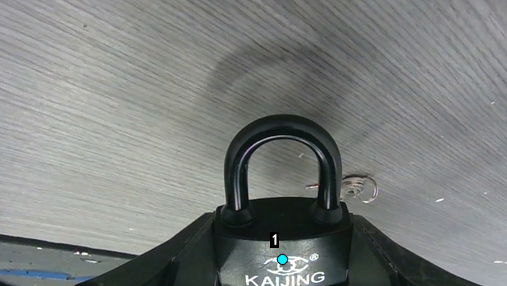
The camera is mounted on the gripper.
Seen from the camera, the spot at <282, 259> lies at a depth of 12 centimetres.
